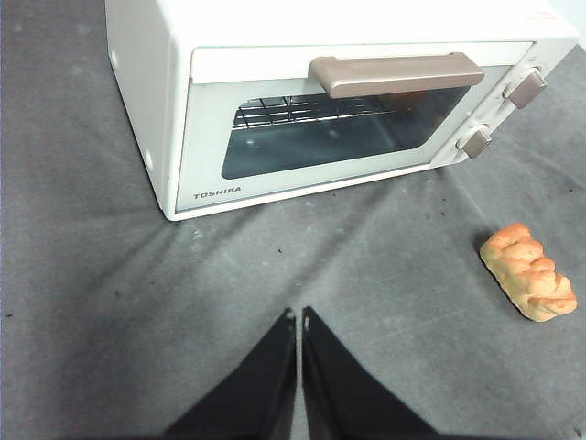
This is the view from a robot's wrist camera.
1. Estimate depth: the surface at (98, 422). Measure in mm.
284 mm
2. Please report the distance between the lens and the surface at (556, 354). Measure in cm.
43.2 cm
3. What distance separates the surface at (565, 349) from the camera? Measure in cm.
44.0 cm
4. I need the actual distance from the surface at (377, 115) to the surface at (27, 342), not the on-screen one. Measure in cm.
41.0 cm
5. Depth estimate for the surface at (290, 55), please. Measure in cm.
24.7 cm
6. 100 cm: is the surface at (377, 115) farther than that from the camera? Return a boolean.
false
